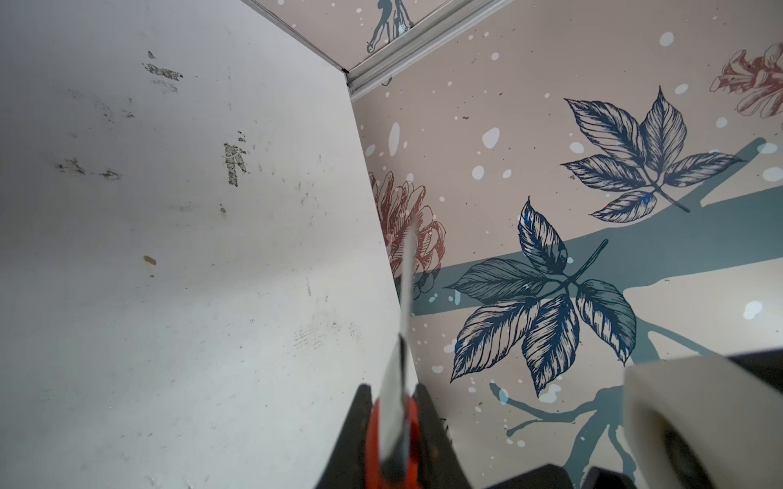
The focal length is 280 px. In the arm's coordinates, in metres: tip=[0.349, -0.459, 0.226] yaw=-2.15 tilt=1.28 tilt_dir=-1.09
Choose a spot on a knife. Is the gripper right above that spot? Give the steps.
Knife: at (396, 382)
Going straight down, the gripper lands at: (122, 406)
Offset right in the picture: about -0.004 m
Offset up in the picture: about 0.003 m
Picture right, in the arm's axes = (cos(yaw), sin(yaw)) = (cos(-2.15), sin(-2.15)) = (-0.547, -0.837)
Picture up, in the arm's axes = (-sin(yaw), cos(yaw)) = (0.837, -0.547)
Move = offset right * picture right + offset up * picture up = -0.004 * (-0.547, -0.837) + 0.003 * (0.837, -0.547) = (0.005, 0.002) m
Goal = tip + move = (0.349, -0.459) + (0.005, 0.002) = (0.354, -0.457) m
Distance to move = sqrt(0.005^2 + 0.002^2) = 0.005 m
Lined up (within 0.02 m)? 0.005 < 0.02, so yes
